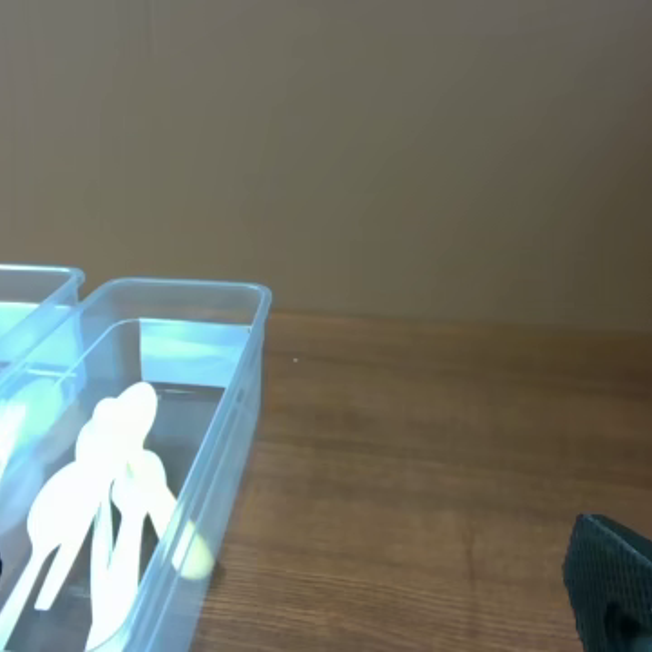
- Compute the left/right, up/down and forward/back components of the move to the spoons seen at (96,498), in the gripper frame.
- left: 11.4 cm, then down: 17.5 cm, then forward: 20.9 cm
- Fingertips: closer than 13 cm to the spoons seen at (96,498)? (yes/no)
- no
